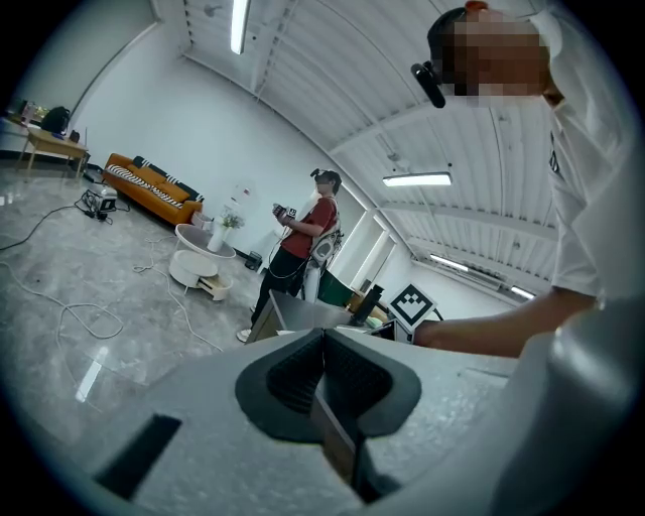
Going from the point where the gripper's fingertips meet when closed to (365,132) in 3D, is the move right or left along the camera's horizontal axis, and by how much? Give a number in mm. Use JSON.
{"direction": "right", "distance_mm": 596}

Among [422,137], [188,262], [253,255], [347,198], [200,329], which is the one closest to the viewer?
[200,329]

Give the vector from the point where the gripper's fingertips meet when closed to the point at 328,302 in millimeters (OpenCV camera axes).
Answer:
(79, 1143, 3257)

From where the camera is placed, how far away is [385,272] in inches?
194.93

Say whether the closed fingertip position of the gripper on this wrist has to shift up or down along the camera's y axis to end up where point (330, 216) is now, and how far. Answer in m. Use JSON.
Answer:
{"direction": "up", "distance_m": 0.308}

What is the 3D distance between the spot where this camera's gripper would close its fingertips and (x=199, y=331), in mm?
1297

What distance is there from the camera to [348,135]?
2.294 metres

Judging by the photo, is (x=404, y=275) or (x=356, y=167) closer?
(x=356, y=167)

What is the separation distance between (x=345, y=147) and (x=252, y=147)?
1.692 meters

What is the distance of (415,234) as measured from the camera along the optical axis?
426.3 cm

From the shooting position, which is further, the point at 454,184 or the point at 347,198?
the point at 347,198

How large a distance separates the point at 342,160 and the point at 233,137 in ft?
7.196

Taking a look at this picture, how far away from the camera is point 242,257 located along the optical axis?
110.15 inches

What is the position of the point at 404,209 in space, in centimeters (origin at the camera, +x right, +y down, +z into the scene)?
(185.6, -96.9, 319.2)

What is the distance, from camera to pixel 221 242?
113.7cm

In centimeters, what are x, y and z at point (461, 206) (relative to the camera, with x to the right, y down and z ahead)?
(241.9, -79.5, 207.7)

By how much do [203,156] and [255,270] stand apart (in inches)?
90.13

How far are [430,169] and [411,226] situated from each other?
232.0 cm

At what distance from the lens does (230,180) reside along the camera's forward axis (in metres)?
2.319

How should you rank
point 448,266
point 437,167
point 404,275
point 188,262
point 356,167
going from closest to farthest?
point 188,262, point 437,167, point 356,167, point 448,266, point 404,275

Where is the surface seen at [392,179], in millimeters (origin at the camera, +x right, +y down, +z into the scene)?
(1150, -1200, 2287)

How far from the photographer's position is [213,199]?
7.450ft

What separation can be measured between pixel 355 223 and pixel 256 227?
8.144ft

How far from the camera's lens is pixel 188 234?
1.176 meters

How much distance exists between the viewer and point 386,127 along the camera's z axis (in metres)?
1.546

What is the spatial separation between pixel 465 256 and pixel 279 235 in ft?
14.577

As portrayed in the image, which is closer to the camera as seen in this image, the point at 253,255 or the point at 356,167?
the point at 253,255
